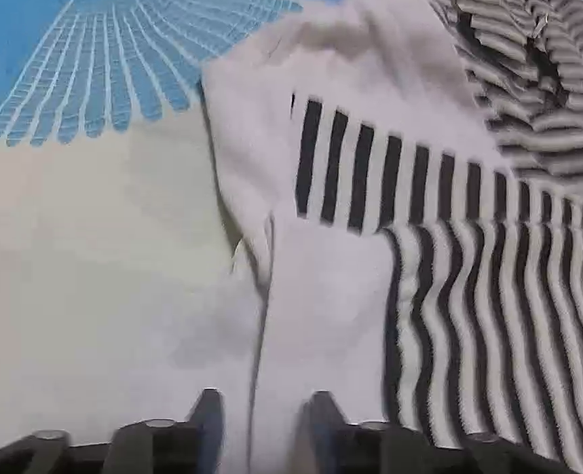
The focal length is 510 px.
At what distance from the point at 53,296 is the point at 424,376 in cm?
17.1

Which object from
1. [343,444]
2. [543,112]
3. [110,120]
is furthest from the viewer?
[543,112]

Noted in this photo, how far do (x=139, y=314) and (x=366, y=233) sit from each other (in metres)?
0.114

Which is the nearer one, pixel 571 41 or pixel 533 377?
pixel 533 377

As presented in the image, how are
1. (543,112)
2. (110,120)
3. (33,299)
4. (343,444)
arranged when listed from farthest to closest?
(543,112) → (110,120) → (33,299) → (343,444)

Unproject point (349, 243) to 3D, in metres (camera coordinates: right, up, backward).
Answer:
(0.028, -0.003, -0.241)

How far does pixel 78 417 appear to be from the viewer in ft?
0.602

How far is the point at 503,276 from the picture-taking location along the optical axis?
0.248 m

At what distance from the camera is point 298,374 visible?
0.679 ft

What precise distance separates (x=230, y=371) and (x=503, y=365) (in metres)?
0.132

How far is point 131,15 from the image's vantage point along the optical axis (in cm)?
29.3

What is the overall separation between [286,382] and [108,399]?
0.075 meters

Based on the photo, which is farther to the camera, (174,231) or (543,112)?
(543,112)

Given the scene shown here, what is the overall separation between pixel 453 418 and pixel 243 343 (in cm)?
10.1

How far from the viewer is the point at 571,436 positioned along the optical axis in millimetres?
213

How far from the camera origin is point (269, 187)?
0.815ft

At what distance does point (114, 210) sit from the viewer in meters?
0.229

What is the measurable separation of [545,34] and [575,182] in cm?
14.8

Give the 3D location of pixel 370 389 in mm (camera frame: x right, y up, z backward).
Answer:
(34, -65, -209)

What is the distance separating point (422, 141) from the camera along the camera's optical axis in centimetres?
27.8

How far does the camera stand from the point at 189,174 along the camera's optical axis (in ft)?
0.804

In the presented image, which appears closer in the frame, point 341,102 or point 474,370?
point 474,370

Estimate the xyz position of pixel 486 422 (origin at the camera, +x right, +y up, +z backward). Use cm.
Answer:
(9.2, -8.4, -21.0)
